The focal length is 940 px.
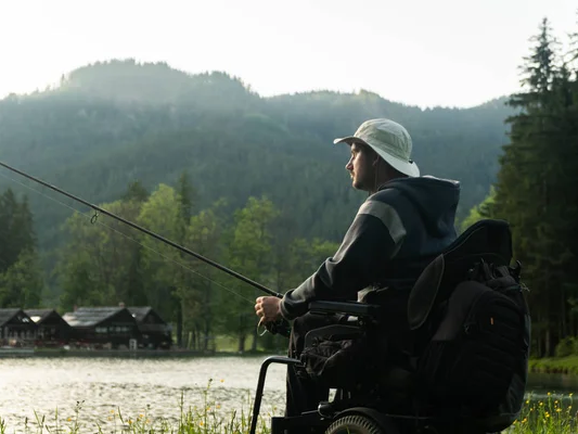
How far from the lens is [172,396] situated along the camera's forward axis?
22189 mm

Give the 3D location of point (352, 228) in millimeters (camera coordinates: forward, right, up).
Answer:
(3887, 264, -47)

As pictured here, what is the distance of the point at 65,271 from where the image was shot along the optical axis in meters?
79.4

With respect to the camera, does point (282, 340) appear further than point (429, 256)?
Yes

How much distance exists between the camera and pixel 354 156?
4351 mm

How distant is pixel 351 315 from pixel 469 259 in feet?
1.69

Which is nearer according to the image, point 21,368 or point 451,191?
point 451,191

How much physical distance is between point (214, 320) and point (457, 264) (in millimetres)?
68776

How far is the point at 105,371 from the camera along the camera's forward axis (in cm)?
3782

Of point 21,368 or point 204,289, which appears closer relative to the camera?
point 21,368

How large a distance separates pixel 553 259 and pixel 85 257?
46.3 m

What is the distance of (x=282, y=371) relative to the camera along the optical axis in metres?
36.8

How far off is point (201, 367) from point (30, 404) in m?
23.8

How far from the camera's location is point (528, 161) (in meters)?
38.0

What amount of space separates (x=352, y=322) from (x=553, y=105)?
3687cm

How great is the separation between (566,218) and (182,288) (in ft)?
131

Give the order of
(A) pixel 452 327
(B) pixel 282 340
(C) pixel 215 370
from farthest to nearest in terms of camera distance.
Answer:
(B) pixel 282 340 > (C) pixel 215 370 > (A) pixel 452 327

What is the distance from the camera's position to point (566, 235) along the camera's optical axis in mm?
36806

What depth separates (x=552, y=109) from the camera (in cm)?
3874

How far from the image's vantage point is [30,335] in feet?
239

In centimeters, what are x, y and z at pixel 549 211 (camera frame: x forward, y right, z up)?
(3706, 1023, 23)

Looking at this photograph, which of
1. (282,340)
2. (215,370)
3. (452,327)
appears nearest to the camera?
(452,327)

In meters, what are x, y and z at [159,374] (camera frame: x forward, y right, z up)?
(34.66, -4.74, -5.80)
